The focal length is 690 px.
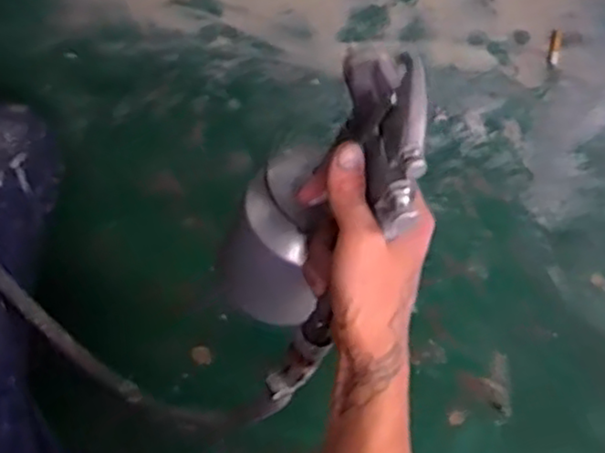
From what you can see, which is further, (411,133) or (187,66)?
(187,66)

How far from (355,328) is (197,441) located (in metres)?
0.404

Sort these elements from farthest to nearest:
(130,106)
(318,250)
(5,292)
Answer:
1. (130,106)
2. (5,292)
3. (318,250)

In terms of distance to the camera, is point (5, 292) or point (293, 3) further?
point (293, 3)

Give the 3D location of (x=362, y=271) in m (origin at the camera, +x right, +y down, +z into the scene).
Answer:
(0.034, 0.025, 0.393)

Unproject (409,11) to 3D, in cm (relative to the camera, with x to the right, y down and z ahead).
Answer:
(13.5, -27.3, 87.8)

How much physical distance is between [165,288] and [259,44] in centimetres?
32.4

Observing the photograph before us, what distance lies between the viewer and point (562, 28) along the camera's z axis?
87.6 centimetres

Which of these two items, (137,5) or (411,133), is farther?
(137,5)

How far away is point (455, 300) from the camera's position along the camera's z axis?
784 millimetres

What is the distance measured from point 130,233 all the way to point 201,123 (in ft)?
0.519

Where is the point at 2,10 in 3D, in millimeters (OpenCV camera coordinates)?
(-373, -269, 837)

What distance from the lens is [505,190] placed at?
821mm

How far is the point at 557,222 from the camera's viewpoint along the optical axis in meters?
0.811

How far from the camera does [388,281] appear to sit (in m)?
0.399

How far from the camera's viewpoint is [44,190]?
671 millimetres

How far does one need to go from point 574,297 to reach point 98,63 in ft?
2.051

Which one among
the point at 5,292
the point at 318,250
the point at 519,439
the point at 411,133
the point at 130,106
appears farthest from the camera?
the point at 130,106

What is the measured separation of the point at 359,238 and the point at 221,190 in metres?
0.452

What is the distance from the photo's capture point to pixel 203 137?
32.74 inches

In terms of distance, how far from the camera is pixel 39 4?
0.839 meters

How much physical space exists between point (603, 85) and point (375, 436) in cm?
65.4

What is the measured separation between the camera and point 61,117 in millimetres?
825
